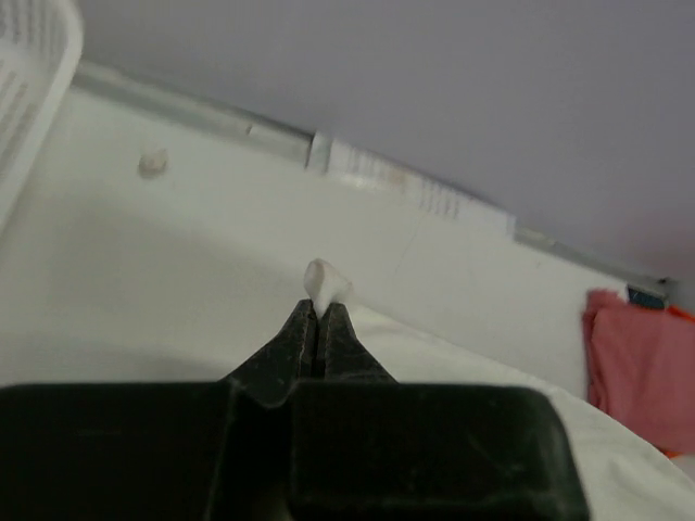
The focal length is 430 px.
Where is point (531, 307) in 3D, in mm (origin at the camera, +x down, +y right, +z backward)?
(58, 258, -569)

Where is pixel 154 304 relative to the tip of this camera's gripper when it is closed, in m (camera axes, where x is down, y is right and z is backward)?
(0.017, -0.150, -0.208)

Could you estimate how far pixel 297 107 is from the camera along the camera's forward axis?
1.493 feet

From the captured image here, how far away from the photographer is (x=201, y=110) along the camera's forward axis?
1.448 feet

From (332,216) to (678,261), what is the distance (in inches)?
24.16

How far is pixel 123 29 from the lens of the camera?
0.38 meters

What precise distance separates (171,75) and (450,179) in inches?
13.66

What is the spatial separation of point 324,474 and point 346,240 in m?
0.43

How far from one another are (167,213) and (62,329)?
127 mm

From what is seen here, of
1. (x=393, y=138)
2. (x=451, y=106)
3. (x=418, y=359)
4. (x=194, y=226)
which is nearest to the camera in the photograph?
(x=418, y=359)

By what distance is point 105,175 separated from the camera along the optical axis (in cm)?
36.9

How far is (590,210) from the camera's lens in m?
0.58

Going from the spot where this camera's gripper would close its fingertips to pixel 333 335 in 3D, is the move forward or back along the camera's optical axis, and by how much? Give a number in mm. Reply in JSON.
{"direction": "back", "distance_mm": 41}

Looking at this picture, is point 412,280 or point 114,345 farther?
point 412,280

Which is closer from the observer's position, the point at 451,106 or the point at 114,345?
the point at 114,345

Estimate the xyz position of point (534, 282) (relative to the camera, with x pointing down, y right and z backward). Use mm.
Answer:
(25, 270, -587)

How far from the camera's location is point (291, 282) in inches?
16.51

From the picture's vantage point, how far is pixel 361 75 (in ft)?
1.32

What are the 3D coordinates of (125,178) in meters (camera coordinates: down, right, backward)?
(-0.076, -0.190, -0.376)

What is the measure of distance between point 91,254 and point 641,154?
56.0 cm

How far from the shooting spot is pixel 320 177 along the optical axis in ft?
1.55

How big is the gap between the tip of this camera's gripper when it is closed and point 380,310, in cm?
31.4

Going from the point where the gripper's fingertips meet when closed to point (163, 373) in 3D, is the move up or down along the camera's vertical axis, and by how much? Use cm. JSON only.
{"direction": "down", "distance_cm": 7.2}

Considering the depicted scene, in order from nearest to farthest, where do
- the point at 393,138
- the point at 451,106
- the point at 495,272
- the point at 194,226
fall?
the point at 194,226 < the point at 451,106 < the point at 393,138 < the point at 495,272

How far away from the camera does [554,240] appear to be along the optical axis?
2.186 ft

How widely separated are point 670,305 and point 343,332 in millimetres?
879

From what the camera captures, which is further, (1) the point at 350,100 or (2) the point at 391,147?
(2) the point at 391,147
